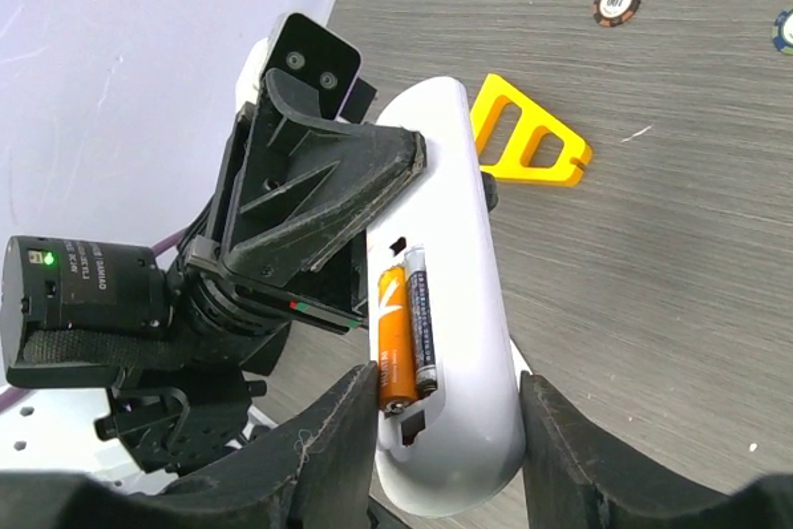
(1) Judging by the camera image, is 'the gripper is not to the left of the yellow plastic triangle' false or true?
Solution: false
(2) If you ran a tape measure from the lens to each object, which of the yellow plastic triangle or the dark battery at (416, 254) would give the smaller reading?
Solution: the dark battery
